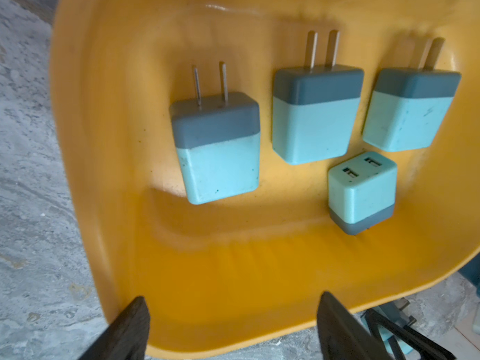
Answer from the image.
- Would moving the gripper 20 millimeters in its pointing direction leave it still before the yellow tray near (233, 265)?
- Yep
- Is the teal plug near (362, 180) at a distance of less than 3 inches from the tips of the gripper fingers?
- Nope
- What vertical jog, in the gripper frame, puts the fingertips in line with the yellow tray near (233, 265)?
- Down 35 millimeters
